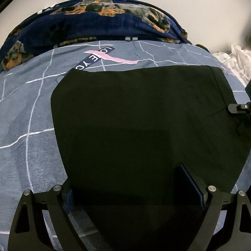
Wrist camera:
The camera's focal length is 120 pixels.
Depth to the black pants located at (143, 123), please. ~11.8 cm
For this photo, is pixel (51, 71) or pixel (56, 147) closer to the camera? Pixel (56, 147)
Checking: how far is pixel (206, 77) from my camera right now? ~15.6 cm
